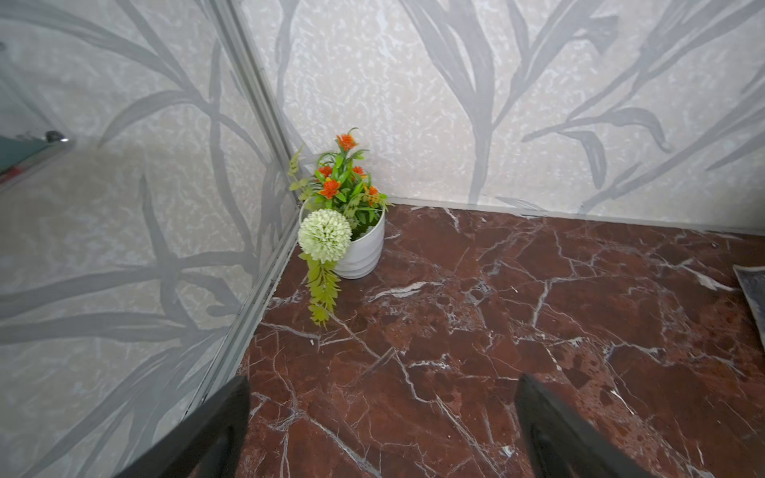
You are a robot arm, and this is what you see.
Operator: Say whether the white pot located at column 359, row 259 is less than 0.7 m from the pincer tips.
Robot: Yes.
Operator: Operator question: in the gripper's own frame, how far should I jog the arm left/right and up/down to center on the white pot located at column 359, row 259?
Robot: Left: 0.031 m and down: 0.121 m.
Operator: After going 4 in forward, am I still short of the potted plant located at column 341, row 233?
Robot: Yes.
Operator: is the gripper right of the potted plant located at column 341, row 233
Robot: Yes.
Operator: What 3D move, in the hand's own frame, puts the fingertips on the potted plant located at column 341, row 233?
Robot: Left: 0.048 m, down: 0.053 m and forward: 0.229 m.
